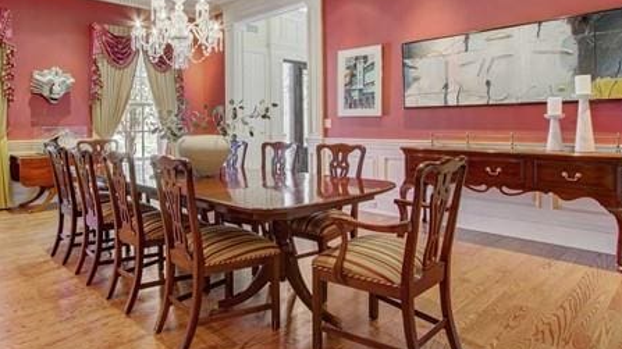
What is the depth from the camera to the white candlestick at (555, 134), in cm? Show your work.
Edge pixels: (555, 114), (554, 150)
Physical size across the line of sight: about 29.2 cm
Size in pixels = sqrt((555 - 554)^2 + (150 - 114)^2) = 36 px
Focal length: about 440 px
Distance = focal length * physical size / size in pixels = 440 * 29.2 / 36 = 356.9 cm
